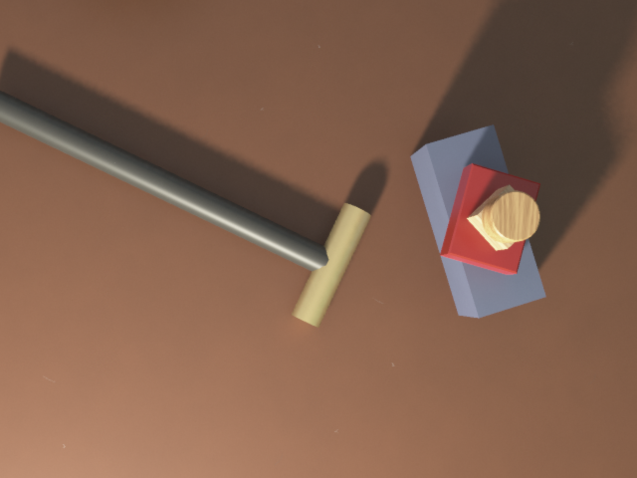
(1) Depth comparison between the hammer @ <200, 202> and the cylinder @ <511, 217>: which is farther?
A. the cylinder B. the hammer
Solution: B
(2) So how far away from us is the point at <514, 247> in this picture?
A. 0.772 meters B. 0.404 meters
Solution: A
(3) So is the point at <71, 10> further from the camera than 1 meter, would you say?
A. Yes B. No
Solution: B
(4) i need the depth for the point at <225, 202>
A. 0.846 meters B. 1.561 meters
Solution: A
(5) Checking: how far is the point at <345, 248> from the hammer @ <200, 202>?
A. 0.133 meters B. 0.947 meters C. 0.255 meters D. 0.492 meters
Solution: A
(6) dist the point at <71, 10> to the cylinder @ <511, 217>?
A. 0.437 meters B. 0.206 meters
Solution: A
